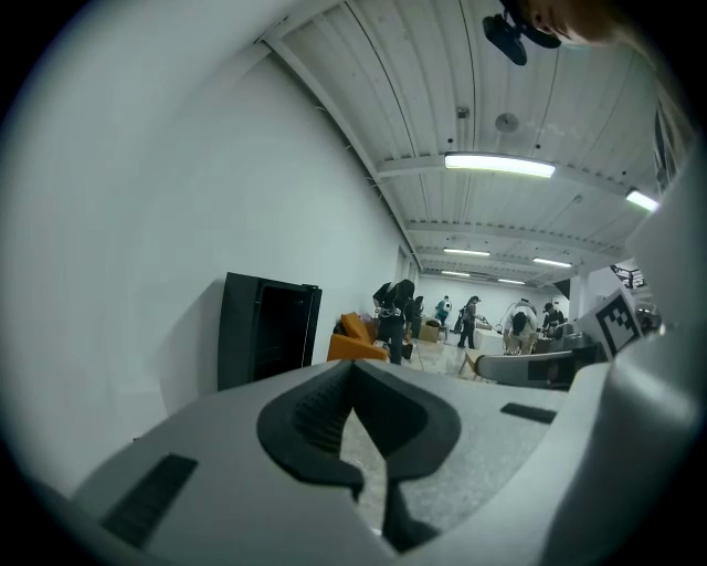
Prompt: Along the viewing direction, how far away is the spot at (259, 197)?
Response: Roughly 94.2 cm

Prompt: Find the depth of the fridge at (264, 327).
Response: Roughly 100.0 cm

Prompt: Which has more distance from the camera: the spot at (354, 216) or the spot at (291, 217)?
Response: The spot at (354, 216)

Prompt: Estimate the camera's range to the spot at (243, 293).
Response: Roughly 69.8 cm

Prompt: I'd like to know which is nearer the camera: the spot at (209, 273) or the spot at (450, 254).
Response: The spot at (209, 273)

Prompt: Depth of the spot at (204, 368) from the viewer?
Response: Roughly 74.4 cm

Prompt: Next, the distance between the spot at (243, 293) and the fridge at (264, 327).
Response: Roughly 39.6 cm

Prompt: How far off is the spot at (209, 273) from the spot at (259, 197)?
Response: Roughly 56.9 cm

